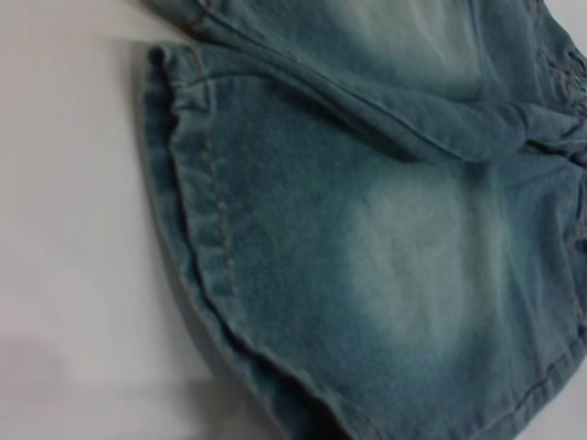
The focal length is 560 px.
Can you tell how far the spot at pixel x=470, y=389 is from the camera?
1: 11.4 cm
2: 6.9 cm
3: 18.6 cm
4: 30.6 cm
Answer: 4
Can you tell how far the spot at pixel x=413, y=183 is from the camera?
1: 30.5 cm
2: 19.4 cm
3: 12.3 cm
4: 48.0 cm
Answer: 1
Can you tell how far the spot at pixel x=326, y=17 is from the camera?
1: 27.0 cm
2: 125.2 cm
3: 58.1 cm
4: 269.6 cm
Answer: 1
Can you tell how far the spot at pixel x=424, y=241 is from the camera?
1: 30.2 cm
2: 71.7 cm
3: 46.6 cm
4: 19.6 cm
Answer: 1
